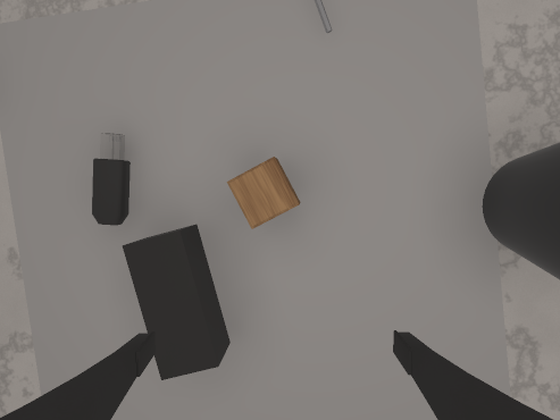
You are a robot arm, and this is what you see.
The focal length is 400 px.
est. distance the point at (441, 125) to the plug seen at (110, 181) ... 192mm
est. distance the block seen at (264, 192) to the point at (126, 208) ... 88mm
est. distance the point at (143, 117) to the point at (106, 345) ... 144mm
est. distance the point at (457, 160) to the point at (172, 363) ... 195mm
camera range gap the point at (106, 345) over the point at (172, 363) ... 37mm
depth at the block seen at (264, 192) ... 210mm
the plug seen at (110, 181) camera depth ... 230mm
